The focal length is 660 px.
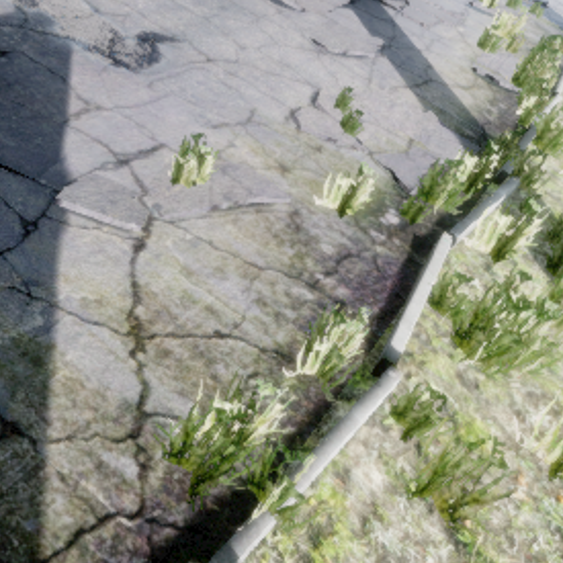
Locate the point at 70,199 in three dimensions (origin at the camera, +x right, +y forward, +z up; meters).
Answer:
(-1.16, 3.43, 0.45)

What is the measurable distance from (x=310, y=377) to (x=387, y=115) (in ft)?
11.4

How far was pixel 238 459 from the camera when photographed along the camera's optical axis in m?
2.63

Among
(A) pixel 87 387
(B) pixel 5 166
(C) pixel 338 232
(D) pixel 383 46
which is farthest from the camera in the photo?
(D) pixel 383 46

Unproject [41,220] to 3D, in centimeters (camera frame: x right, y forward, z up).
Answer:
(-130, 338, 34)

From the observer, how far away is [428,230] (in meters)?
4.90

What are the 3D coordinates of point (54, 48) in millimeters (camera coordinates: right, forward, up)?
(-1755, 4690, 1805)

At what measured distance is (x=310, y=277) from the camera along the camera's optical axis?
3.97 m

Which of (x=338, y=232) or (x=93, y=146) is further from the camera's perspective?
(x=338, y=232)

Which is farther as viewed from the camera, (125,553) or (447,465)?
(447,465)

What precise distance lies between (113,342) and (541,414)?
7.85 feet

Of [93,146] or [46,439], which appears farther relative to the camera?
[93,146]

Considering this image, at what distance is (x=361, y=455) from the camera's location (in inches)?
126

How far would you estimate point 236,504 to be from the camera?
2.75 m

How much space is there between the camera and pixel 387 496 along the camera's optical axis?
10.2ft

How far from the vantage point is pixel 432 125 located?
6210 mm

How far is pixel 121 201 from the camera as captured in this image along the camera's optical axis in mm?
3681

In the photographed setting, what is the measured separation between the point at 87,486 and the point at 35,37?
363cm

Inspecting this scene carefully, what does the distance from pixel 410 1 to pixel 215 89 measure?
211 inches

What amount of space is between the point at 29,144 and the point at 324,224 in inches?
77.6

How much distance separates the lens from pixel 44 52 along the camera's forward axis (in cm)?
459

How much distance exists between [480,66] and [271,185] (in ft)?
16.8

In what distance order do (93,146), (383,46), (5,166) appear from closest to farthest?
1. (5,166)
2. (93,146)
3. (383,46)
